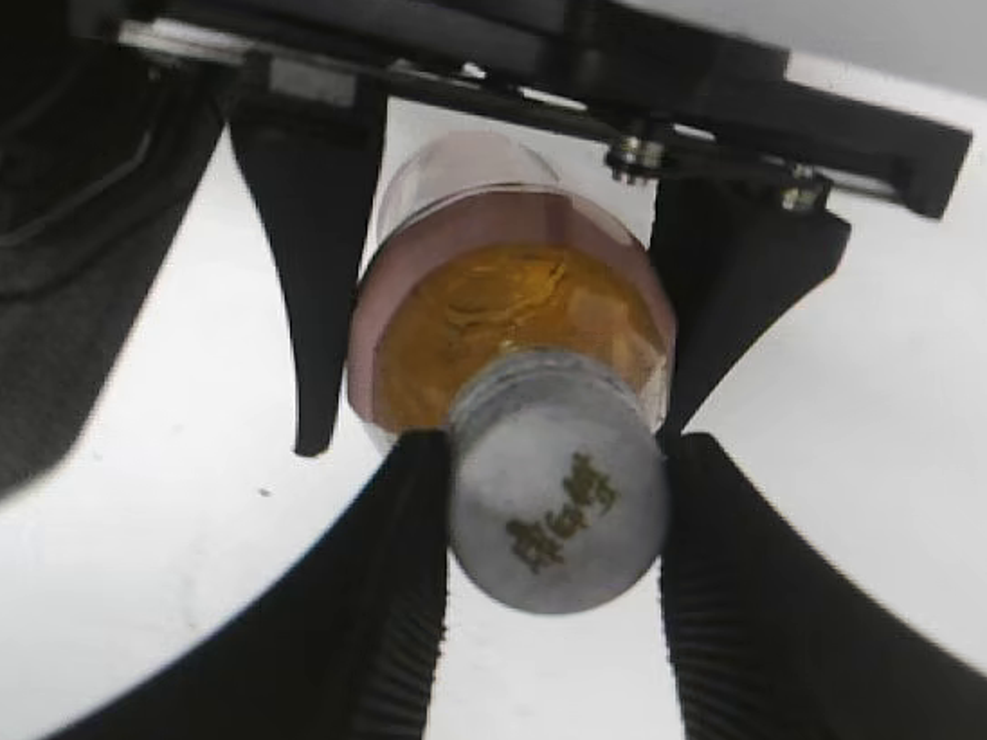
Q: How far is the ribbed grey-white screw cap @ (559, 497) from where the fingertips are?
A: Around 12 millimeters, I'd say.
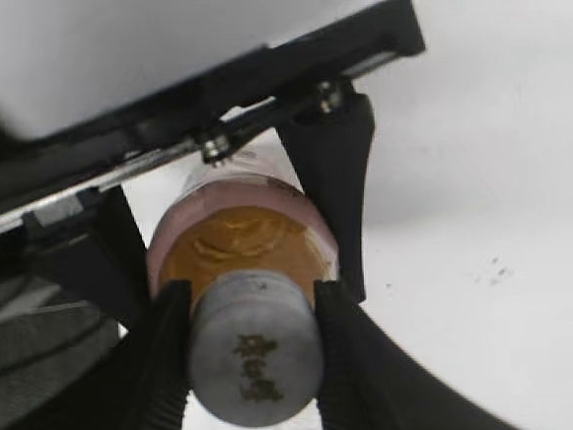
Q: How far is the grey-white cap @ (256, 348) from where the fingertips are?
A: Around 22 millimeters, I'd say.
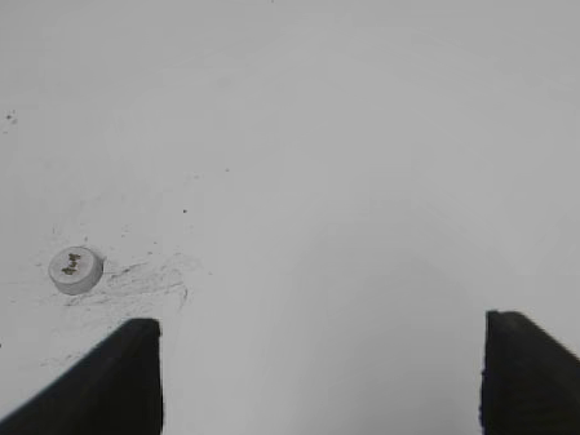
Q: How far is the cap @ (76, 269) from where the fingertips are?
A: Around 315 millimeters, I'd say.
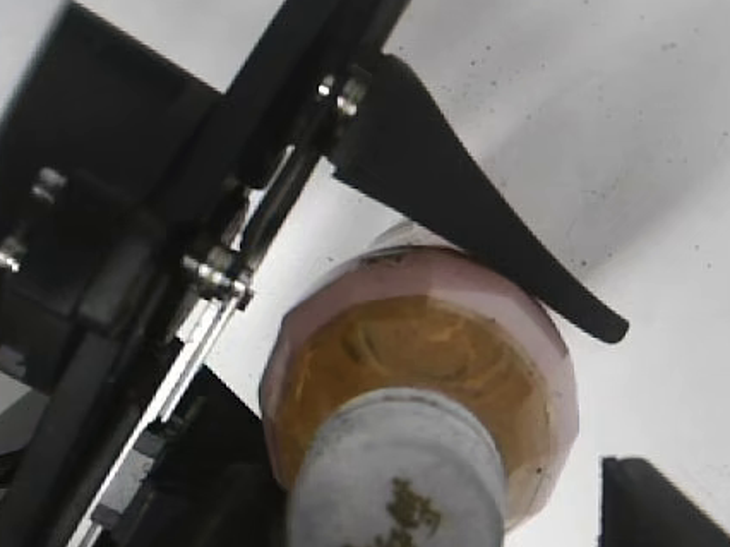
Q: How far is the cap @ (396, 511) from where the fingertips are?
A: Around 13 millimeters, I'd say.
